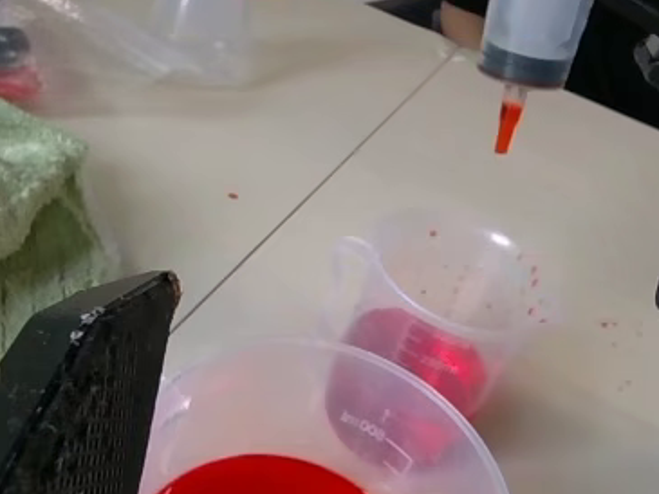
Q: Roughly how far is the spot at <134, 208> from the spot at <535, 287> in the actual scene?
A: About 22.2 cm.
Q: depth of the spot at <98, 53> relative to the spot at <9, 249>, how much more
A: About 17.6 cm.
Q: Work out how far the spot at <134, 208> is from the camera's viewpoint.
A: About 39.5 cm.
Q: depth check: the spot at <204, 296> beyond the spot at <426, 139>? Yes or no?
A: No.
